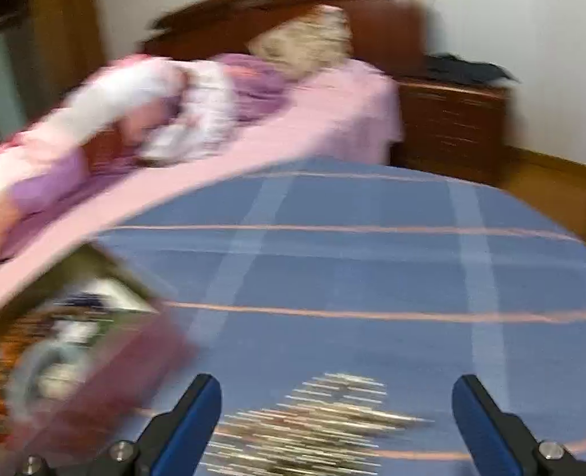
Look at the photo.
For my depth test, please say which of the spot at pixel (x=151, y=10) and the spot at pixel (x=439, y=459) is the farther object. Tell me briefly.
Answer: The spot at pixel (x=151, y=10).
distance from the spot at pixel (x=468, y=384) to the spot at pixel (x=262, y=372)? Tell me briefly.
Answer: That's roughly 5.2 in.
i need the depth for the spot at pixel (x=512, y=59)
Tell me briefly.
Answer: Approximately 54.0 in.
From the camera, how far is the spot at pixel (x=345, y=240)? Tell me briefly.
Answer: The spot at pixel (x=345, y=240) sits about 10.9 in away.
What's the range from the camera to the spot at pixel (x=501, y=250)? Tell me briefly.
Answer: It's roughly 9.2 in from the lens.
From the camera's point of view, which is nearer: the spot at pixel (x=468, y=384) or the spot at pixel (x=262, y=372)? Tell me briefly.
Answer: It looks like the spot at pixel (x=468, y=384) is nearer.
What is the distance between the spot at pixel (x=501, y=250) and the spot at pixel (x=512, y=59), measured point to point? Tell me briefly.
Answer: About 69.1 in.
Q: distance between the spot at pixel (x=345, y=240) and the spot at pixel (x=151, y=10)? Tell me briefly.
Answer: Best guess: 112.4 in.
